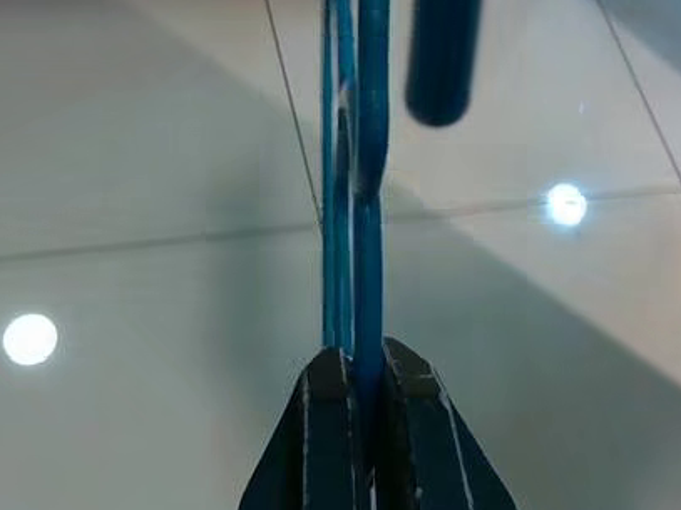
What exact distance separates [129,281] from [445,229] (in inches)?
15.69

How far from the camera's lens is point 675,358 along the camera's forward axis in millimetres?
897

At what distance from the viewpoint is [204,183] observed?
2.755ft

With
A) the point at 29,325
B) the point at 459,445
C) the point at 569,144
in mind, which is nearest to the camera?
the point at 459,445

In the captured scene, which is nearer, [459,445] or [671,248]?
[459,445]

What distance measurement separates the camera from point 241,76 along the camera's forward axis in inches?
35.55

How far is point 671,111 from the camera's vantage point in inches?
42.55

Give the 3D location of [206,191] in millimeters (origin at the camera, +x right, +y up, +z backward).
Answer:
(-164, 78, -837)

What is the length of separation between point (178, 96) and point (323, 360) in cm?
83.2

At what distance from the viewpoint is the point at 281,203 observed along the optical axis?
0.852 m

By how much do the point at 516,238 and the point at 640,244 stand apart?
18.9 centimetres

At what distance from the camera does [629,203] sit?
38.75 inches

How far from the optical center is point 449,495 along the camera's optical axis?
2.80 inches

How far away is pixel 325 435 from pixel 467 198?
86.0 centimetres

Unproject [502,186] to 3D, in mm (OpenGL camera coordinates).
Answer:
(220, 93, -939)

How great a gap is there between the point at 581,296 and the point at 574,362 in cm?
9.1

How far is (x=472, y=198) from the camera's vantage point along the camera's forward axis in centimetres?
91.8

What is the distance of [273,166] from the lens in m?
0.866

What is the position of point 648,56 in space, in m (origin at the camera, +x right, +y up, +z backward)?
(0.494, 0.320, -1.121)

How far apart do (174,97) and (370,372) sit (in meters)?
0.833

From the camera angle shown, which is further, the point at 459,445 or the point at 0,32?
the point at 0,32

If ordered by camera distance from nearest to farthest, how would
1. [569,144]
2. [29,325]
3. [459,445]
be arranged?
[459,445], [29,325], [569,144]
